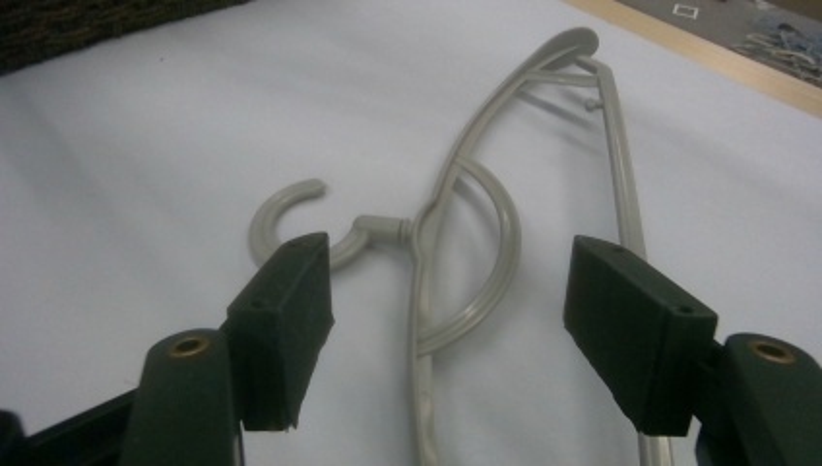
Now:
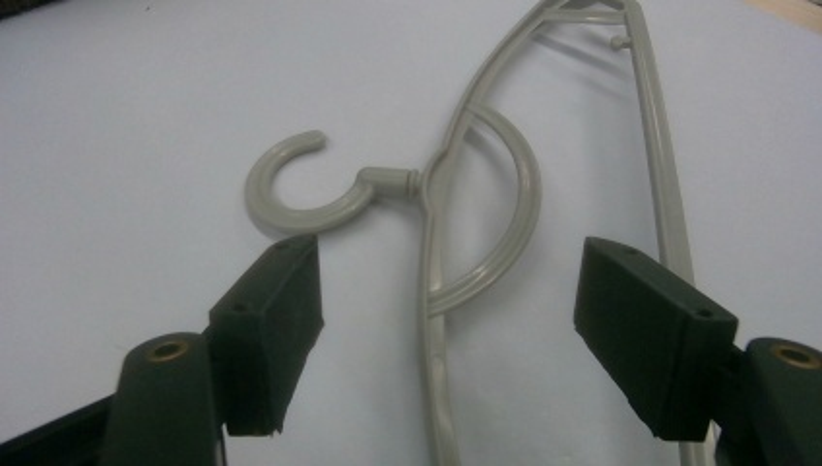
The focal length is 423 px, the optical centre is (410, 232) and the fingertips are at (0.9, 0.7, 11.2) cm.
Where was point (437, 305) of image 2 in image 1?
[425, 346]
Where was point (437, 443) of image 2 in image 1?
out of view
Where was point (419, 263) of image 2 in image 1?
[409, 305]
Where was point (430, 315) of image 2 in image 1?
[419, 354]
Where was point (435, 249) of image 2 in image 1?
[424, 292]
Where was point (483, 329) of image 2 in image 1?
[468, 368]
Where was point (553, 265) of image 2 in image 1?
[533, 303]
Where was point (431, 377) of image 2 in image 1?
[418, 414]
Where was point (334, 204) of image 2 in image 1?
[332, 249]
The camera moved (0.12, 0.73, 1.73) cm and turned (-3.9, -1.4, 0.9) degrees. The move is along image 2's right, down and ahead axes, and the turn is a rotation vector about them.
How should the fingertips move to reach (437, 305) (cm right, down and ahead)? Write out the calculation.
Same point in image 1: (425, 346)
Lens distortion: small
Without the rotation = (425, 346) rotated by (3.9, 1.4, -0.9) degrees = (437, 315)
Disparity in y = 315 - 305 = 10 px
Pixels from centre = 315 - 232 = 83 px
Depth = (focal length × move down - pixels from centre × move ahead) / disparity = (423 × 0.73 - 83 × 1.73) / 10 = (308.79 - 143.59) / 10 = 165.2 / 10 = 16.5 cm
Right of the camera = (x - centre x) × depth / focal length = (437 - 410) × 16.5 / 423 = 1.1 cm
Down from the camera = (y - centre y) × depth / focal length = (305 - 232) × 16.5 / 423 = 2.8 cm
From the fingertips = (right, down, depth) - fingertips = (1.1, 2.8, 16.5) - (0.9, 0.7, 11.2) = (0.2, 2.1, 5.3) cm
Between the fingers? no
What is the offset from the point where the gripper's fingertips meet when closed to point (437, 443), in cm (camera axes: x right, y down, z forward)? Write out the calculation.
Same point in image 1: out of view, so can't triangulate
Depth ≈ 14.5 cm
Right of the camera = (x - centre x) × depth / focal length = (437 - 410) × 14.5 / 423 = 0.9 cm
Down from the camera = (y - centre y) × depth / focal length = (443 - 232) × 14.5 / 423 = 7.2 cm
From the fingertips = (right, down, depth) - fingertips = (0.9, 7.2, 14.5) - (0.9, 0.7, 11.2) = (0.0, 6.5, 3.3) cm
Between the fingers? no
